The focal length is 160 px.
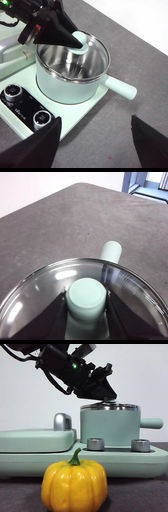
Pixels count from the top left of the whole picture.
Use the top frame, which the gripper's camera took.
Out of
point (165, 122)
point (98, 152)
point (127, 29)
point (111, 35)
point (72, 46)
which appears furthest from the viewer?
point (127, 29)

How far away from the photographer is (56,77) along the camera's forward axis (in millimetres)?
297

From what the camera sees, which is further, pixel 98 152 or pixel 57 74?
pixel 98 152

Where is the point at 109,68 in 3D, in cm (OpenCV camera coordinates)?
(9.2, -5.4, 54.9)

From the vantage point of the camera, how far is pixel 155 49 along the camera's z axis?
690 millimetres

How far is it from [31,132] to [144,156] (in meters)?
0.258

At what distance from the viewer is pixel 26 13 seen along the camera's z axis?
26.3cm

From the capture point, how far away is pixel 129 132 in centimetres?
41.6

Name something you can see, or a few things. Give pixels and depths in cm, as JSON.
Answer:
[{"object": "steamer", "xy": [65, 87], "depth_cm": 31.3}, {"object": "lid", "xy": [93, 45], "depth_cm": 37.4}]

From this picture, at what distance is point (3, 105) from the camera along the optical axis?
329 mm

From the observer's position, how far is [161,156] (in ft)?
0.240

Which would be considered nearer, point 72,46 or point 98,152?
point 72,46

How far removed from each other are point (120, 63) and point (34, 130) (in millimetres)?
392

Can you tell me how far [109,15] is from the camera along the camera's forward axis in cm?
75.9

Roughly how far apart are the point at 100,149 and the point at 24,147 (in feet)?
1.063

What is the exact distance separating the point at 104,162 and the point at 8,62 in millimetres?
308

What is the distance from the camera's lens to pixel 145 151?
91 mm

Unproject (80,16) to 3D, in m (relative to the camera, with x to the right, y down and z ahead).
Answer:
(-0.016, -0.301, 0.709)
